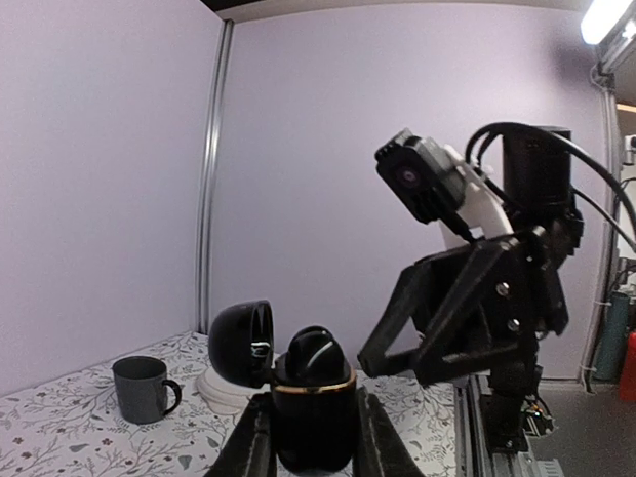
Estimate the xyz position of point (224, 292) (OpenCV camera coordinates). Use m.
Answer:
(-0.263, 0.153, 0.952)

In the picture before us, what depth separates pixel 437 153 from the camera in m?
0.18

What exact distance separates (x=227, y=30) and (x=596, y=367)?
1356mm

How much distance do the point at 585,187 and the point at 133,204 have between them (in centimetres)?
102.1

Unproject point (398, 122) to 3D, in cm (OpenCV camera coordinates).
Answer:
(18.7, -26.8, 76.7)

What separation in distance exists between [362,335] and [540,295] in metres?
0.69

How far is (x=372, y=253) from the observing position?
31.61 inches

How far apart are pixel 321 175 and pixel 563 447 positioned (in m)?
0.77

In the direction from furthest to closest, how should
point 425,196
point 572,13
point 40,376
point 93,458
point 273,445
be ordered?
point 572,13 > point 40,376 > point 93,458 > point 425,196 > point 273,445

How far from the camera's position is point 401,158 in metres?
0.19

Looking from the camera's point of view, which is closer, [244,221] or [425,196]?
[425,196]

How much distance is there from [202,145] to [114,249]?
1.314 ft

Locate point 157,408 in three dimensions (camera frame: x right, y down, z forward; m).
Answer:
(-0.251, 0.269, 0.467)

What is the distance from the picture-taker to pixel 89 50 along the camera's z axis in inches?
20.71

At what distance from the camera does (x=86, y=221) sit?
595mm

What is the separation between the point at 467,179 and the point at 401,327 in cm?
9.6

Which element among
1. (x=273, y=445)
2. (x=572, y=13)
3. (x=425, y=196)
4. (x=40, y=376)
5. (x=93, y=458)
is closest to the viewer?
(x=273, y=445)

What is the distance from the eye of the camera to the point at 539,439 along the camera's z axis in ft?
1.45

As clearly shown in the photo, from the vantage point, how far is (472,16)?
68.3 centimetres

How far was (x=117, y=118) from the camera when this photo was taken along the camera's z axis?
2.083 ft

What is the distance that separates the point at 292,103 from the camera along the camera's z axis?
2.808 feet

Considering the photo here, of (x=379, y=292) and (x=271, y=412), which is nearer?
(x=271, y=412)

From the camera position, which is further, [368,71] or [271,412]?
[368,71]
